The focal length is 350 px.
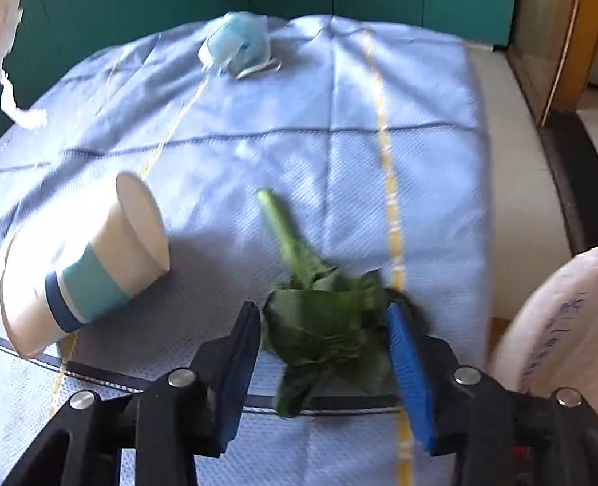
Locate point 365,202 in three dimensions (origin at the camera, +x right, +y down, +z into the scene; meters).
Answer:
(0.034, -0.021, 0.181)

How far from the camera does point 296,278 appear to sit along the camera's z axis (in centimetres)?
15.4

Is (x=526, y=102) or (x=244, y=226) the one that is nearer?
(x=244, y=226)

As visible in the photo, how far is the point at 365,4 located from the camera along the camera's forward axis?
4.349 feet

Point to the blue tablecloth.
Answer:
(274, 118)

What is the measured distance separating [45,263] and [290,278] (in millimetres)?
113

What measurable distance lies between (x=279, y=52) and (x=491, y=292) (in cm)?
28.7

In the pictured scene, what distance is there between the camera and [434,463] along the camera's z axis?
102 mm

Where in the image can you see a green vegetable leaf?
(326,314)

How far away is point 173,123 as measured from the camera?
0.841 feet

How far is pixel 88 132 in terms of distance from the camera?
26.2 cm

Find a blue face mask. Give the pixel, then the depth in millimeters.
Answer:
(237,41), 271 millimeters

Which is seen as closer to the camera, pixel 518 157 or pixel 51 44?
pixel 51 44

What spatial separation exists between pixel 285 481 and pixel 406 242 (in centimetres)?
11.8

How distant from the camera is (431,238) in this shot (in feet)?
0.53

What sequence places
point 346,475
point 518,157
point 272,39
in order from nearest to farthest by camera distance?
point 346,475
point 272,39
point 518,157

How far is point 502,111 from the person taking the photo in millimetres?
1014

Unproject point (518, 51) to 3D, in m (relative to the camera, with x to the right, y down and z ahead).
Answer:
(0.935, -0.819, 1.132)

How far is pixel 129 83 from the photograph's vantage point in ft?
1.07

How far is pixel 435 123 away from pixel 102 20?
3.240 feet
